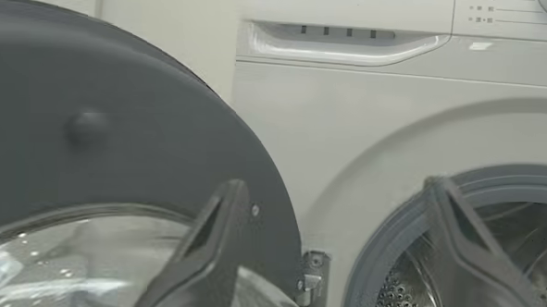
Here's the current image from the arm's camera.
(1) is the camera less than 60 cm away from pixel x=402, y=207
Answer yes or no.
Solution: Yes.
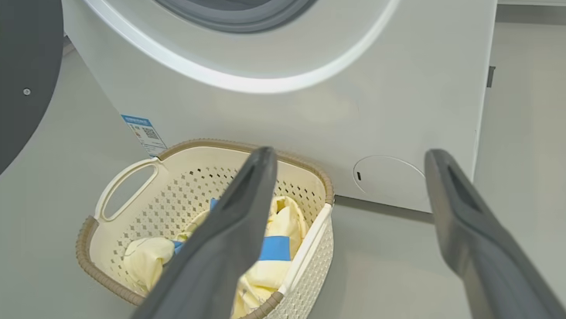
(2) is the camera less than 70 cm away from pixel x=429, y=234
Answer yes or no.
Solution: Yes.
